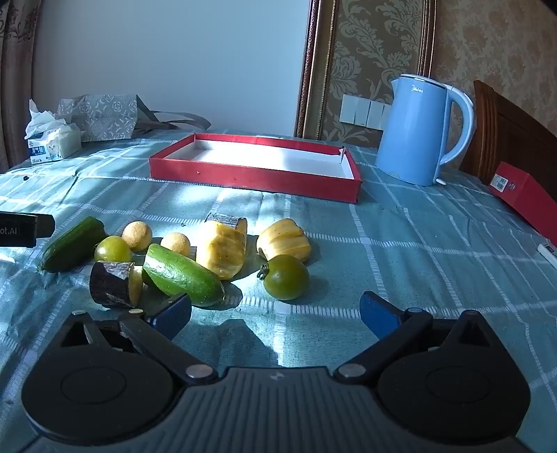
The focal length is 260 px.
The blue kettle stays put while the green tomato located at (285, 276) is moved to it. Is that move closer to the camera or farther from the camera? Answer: farther
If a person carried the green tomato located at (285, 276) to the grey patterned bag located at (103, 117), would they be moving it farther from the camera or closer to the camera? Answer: farther
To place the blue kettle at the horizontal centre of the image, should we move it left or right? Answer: left
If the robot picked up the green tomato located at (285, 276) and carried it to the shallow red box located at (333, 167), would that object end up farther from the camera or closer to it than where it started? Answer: farther
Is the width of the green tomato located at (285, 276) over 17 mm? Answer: Yes
